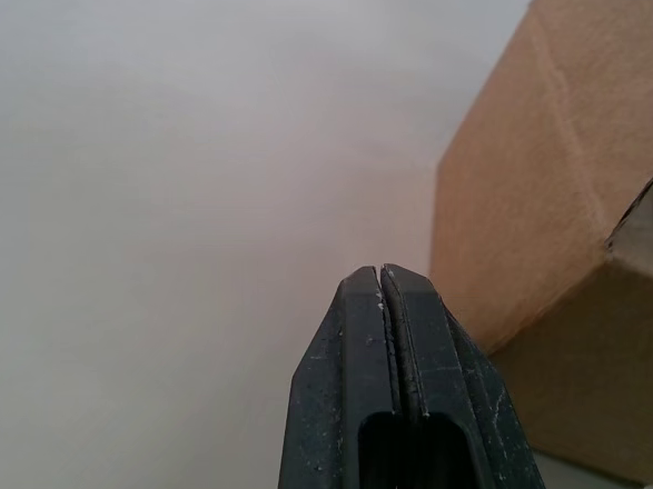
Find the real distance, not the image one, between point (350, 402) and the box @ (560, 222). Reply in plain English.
A string stretched from point (350, 402) to the box @ (560, 222) would measure 4.8 centimetres.
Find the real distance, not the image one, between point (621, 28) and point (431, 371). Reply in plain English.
A string stretched from point (621, 28) to point (431, 371) would measure 8.1 centimetres.
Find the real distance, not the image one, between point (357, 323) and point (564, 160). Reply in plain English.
A string stretched from point (357, 323) to point (564, 160) would measure 5.1 centimetres.
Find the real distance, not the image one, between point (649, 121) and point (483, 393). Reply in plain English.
A string stretched from point (649, 121) to point (483, 393) would measure 5.2 centimetres.
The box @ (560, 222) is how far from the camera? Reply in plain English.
From where the picture was taken, the box @ (560, 222) is about 7.5 centimetres away.
